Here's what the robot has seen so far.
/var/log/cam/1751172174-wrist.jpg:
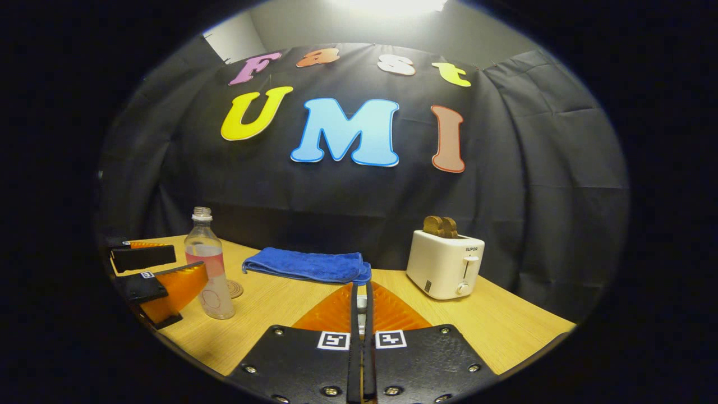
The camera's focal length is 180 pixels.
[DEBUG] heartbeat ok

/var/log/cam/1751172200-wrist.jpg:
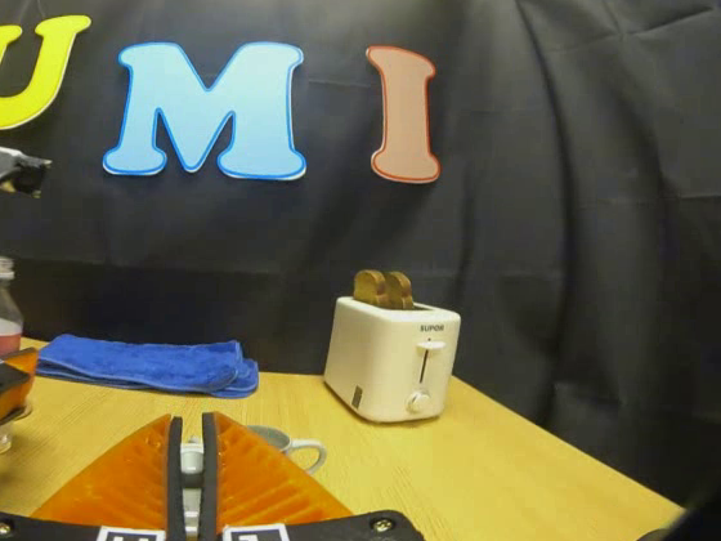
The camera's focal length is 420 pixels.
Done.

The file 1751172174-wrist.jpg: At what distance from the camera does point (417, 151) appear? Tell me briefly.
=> The z-distance from the camera to point (417, 151) is 563 millimeters.
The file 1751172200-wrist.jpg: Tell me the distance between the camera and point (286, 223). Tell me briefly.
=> The photo places point (286, 223) at a depth of 679 millimeters.
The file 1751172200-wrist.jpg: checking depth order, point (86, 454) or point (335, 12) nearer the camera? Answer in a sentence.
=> Comparing point (86, 454) and point (335, 12), the smaller distance from the camera belongs to point (86, 454).
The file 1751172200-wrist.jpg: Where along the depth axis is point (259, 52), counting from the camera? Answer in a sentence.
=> Relative to the camera, point (259, 52) sits at a depth of 661 millimeters.
